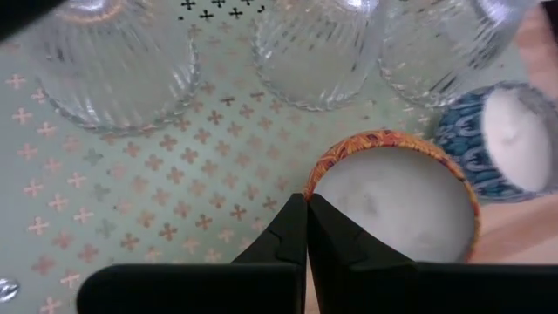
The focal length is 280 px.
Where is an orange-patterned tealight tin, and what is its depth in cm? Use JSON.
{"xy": [397, 196], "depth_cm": 12.1}
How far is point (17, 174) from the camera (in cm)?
11.5
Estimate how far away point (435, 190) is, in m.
0.116
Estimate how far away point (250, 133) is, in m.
0.147
